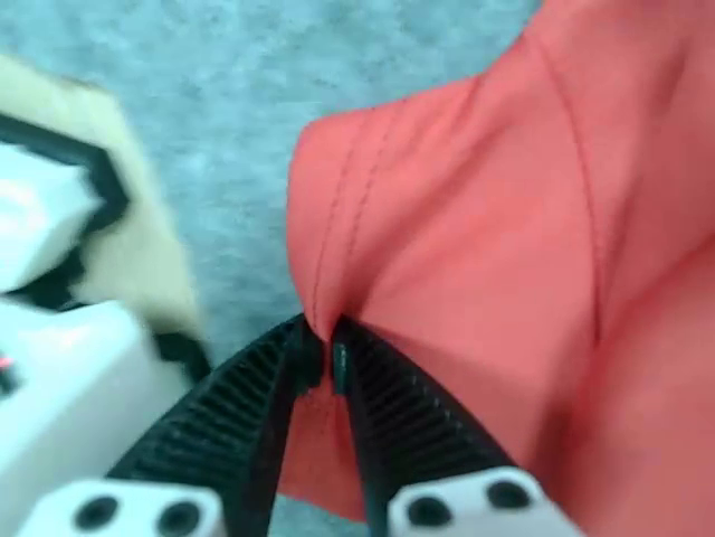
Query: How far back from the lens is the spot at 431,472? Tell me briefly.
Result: The camera sees the spot at 431,472 at a depth of 8.4 centimeters.
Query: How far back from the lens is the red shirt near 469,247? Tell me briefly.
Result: The camera sees the red shirt near 469,247 at a depth of 10.4 centimeters.
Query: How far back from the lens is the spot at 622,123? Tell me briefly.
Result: The camera sees the spot at 622,123 at a depth of 8.9 centimeters.
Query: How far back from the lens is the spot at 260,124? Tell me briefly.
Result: The camera sees the spot at 260,124 at a depth of 10.3 centimeters.
